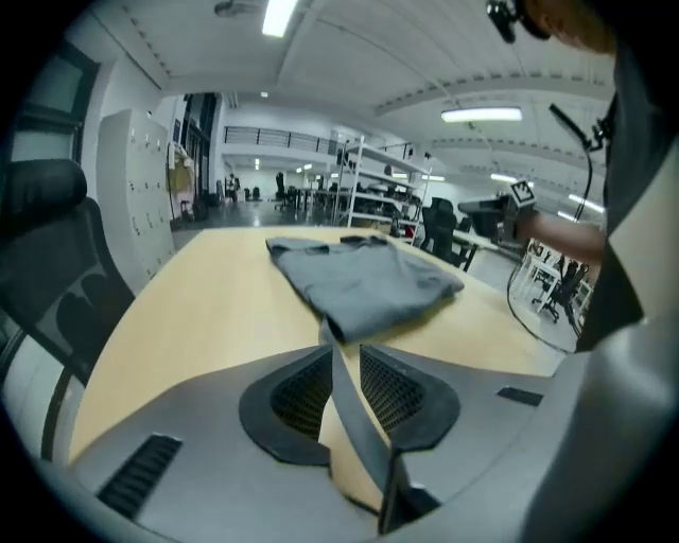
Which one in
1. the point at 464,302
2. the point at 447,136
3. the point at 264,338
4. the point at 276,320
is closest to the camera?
the point at 264,338

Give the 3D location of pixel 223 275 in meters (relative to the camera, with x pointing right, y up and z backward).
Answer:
(-0.281, -0.011, -0.328)

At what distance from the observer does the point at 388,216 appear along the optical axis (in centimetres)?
310.9

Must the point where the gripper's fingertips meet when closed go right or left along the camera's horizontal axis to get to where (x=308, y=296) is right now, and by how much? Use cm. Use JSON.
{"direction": "left", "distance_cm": 6.9}

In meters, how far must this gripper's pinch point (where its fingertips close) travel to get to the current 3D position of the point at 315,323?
0.153

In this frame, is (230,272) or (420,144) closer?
(230,272)

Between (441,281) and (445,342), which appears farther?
(441,281)

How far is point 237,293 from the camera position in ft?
0.919

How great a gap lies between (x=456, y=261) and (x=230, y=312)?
2.229 metres

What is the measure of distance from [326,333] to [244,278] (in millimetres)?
239

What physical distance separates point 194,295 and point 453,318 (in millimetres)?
538

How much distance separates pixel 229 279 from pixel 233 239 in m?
0.332

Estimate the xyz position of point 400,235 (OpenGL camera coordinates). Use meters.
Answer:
(1.382, 0.830, -3.642)

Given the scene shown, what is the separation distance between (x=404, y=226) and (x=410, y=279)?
3.797 meters

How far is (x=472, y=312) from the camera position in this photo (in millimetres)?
328

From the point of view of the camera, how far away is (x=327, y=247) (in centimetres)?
47.8

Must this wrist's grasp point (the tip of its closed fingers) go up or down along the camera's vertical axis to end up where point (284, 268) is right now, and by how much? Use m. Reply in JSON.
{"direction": "up", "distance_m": 0.058}

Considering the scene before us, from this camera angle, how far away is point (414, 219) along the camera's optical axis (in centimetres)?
352.6

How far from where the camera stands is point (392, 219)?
310.2cm

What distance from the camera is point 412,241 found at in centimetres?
378.2

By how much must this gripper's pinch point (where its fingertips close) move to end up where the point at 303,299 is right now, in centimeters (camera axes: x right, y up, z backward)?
(-8.2, -0.3, -19.2)

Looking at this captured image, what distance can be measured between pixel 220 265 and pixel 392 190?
10.893ft

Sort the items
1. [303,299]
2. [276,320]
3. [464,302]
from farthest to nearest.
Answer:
[464,302] > [303,299] > [276,320]

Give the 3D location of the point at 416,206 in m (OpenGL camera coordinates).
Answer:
(1.674, 1.463, -3.296)

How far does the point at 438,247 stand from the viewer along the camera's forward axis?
168.3cm

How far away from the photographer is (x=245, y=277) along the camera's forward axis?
13.26 inches

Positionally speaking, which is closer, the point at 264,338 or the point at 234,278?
the point at 264,338
